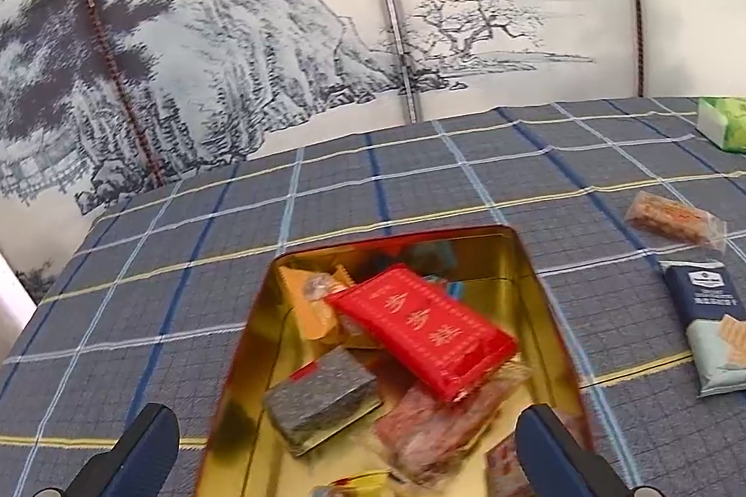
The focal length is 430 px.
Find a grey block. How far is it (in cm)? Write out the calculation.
Location: (323, 411)
Edges: (278, 427), (367, 371)
Apparent span = √((367 − 278)² + (427 − 371)²) = 105 px
Actual span ≈ 5.9 cm
Distance from the camera = focal length × actual span ÷ apparent span = 430 × 5.9 ÷ 105 = 24.2 cm
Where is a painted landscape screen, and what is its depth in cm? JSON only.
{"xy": [210, 21], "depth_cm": 60.3}
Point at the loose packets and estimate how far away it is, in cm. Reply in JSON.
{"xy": [712, 326], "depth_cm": 20.7}
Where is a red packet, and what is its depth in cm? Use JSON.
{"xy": [424, 330], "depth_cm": 24.1}
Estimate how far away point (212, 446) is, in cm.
19.6
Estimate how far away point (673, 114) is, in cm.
51.4
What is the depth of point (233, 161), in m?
0.769
